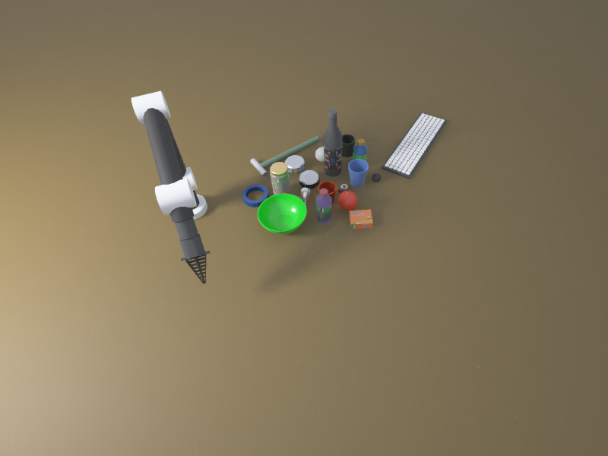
[request] Give me the range from the camera to the box at column 360, row 219. Report lengths in feet.
[reply] 4.7 feet
[request] In terms of depth, which comes first from the camera: the mug at column 348, row 145 or the spot at column 485, row 276?
[reply] the spot at column 485, row 276
[request] I'd like to know the distance between the mug at column 348, row 145 and the box at column 360, row 219. Report lengths in feet.
[reply] 1.3 feet
[request] How much depth separates the hammer at column 281, row 156 from the spot at column 262, row 37? Report lengths in feet.
[reply] 2.4 feet
[request] Give the depth of the spot at column 319, row 221 relative to the camera. Report lengths in feet.
[reply] 4.8 feet
